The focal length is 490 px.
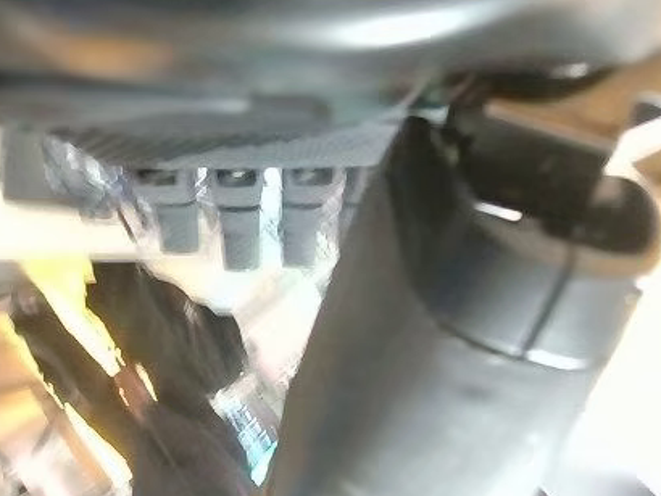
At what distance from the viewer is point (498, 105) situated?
50 millimetres

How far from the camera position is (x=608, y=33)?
2.05 inches

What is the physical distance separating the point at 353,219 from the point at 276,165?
0.039 metres

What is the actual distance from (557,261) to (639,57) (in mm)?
26

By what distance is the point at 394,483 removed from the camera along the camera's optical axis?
2.31 inches

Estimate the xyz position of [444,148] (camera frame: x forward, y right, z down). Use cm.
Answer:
(5.1, 1.1, -1.0)

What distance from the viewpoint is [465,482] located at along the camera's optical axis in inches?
2.22

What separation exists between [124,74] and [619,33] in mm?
49

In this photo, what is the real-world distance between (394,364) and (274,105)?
33mm

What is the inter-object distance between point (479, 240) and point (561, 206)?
1.3 cm

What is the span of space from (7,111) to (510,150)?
5.8cm

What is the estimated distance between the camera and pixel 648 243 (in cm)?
4.9

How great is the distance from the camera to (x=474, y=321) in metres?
0.047

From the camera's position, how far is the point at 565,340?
0.155ft

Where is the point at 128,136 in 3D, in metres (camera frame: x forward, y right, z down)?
(0.068, -0.028, -0.015)

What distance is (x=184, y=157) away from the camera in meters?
0.081

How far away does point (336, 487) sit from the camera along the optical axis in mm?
64

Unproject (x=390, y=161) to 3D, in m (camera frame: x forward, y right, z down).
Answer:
(0.057, 0.007, -0.009)
